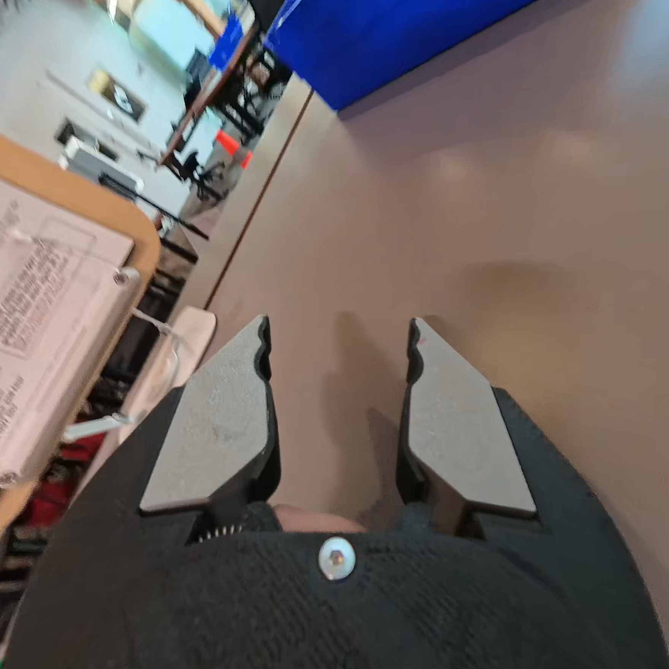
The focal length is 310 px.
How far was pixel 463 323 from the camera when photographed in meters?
0.158

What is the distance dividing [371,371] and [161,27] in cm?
742.3

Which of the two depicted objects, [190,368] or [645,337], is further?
[190,368]

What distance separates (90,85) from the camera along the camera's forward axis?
17.201ft

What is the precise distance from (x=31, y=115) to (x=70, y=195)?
7023 mm

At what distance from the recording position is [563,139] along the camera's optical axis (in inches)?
6.40

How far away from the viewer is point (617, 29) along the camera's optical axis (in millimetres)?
167

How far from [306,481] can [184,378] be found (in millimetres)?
260

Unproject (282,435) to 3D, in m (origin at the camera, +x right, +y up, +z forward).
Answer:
(-0.037, -0.074, 0.219)

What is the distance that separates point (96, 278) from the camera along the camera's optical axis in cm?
29.4

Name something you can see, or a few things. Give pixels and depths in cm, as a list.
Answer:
- instruction sheet (35, 317): 27.9 cm
- blue bin (390, 33): 28.4 cm

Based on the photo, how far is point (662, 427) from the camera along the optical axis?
95mm

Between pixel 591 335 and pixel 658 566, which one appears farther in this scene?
pixel 591 335

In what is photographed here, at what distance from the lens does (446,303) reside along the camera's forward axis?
0.558 feet

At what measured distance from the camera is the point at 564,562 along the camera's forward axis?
5.1cm

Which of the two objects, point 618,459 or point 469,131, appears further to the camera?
point 469,131

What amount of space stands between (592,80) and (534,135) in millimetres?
34

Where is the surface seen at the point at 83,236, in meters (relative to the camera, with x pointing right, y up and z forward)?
(-0.235, 0.091, 0.296)
